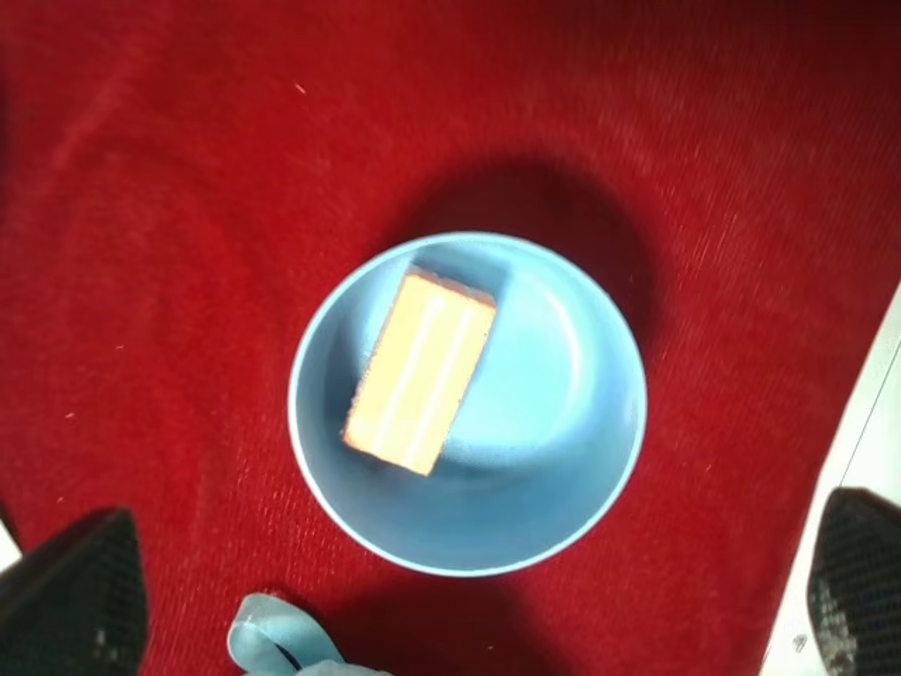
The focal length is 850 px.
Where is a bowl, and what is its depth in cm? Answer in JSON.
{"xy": [539, 457], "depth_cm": 33.1}
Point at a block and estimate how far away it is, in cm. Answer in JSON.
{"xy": [432, 338], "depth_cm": 29.2}
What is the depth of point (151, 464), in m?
0.333
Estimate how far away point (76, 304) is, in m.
0.317
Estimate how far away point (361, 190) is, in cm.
31.2
